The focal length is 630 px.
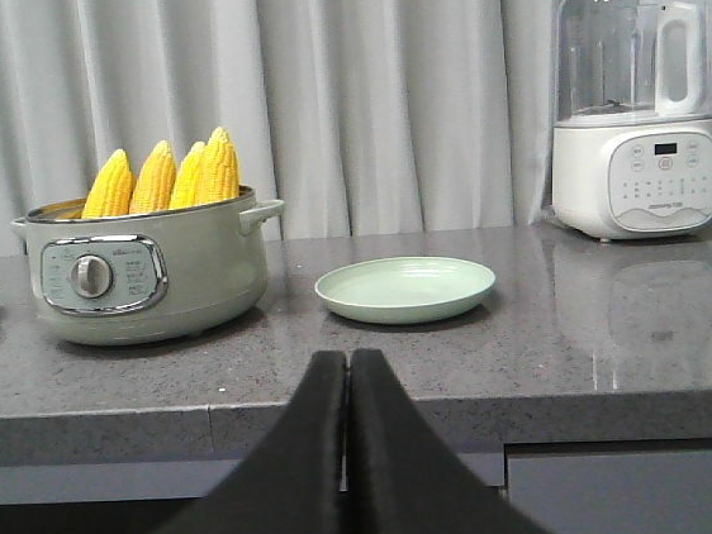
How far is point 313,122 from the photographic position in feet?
3.531

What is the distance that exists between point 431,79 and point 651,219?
41.8cm

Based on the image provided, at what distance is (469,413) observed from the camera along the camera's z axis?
48.7 cm

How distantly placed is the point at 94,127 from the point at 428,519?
1145mm

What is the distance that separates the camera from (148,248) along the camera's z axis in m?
0.584

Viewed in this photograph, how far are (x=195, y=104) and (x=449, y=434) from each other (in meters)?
0.795

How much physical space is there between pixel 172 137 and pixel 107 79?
14.8cm

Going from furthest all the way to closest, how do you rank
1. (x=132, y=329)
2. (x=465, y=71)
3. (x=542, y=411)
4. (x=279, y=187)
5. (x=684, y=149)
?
(x=279, y=187), (x=465, y=71), (x=684, y=149), (x=132, y=329), (x=542, y=411)

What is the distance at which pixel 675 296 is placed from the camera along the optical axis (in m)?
0.668

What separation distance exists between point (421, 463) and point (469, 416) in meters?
0.424

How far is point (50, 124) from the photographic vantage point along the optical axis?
109.9cm

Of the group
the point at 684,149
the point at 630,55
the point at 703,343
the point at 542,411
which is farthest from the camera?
the point at 630,55

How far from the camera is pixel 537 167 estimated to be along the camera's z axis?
1.068 metres

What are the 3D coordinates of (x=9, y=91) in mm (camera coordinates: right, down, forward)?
(-617, -313, 1115)

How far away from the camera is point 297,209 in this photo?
3.677 feet

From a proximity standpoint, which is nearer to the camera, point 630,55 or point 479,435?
point 479,435

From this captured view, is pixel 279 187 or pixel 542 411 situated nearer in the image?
pixel 542 411

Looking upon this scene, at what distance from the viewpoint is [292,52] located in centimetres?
105.5

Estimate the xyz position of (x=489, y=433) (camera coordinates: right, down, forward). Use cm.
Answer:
(10.2, 12.7, 49.2)

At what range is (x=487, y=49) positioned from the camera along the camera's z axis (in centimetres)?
101.5

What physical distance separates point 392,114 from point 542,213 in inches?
12.07

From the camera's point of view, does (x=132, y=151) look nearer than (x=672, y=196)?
No

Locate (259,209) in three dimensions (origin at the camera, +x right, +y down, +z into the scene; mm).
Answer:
(-100, -60, 649)
